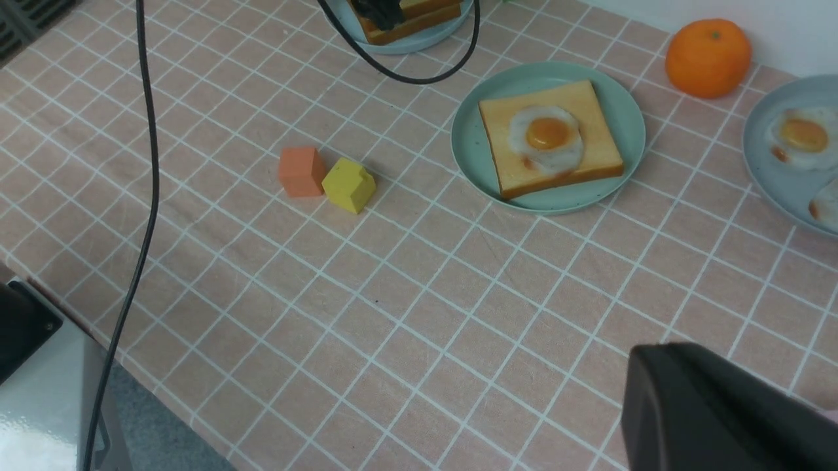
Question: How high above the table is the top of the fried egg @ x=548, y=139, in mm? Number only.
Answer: 35

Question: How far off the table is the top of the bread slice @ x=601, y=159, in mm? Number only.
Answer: 35

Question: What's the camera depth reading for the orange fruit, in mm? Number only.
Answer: 565

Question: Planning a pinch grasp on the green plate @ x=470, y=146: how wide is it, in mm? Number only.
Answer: 187

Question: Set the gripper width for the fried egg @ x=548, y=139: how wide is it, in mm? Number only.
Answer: 68

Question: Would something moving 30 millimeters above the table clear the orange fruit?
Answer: no

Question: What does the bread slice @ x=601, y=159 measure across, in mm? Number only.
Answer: 112

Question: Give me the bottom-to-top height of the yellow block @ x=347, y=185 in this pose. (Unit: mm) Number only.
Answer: 41

